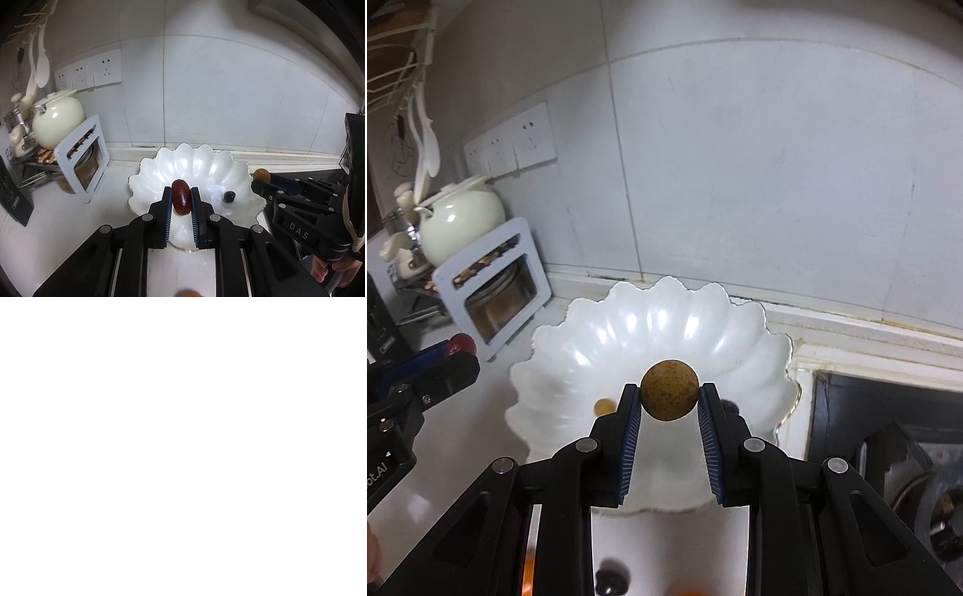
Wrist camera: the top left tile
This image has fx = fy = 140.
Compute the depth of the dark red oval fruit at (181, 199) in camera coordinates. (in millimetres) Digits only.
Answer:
113
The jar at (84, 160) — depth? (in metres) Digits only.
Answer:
0.29
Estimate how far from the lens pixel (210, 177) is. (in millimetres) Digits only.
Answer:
369
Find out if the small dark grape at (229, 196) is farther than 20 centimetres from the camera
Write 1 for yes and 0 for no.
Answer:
1
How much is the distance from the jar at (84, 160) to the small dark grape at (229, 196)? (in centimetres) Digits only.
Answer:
36
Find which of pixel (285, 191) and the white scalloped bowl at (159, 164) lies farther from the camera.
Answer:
white scalloped bowl at (159, 164)
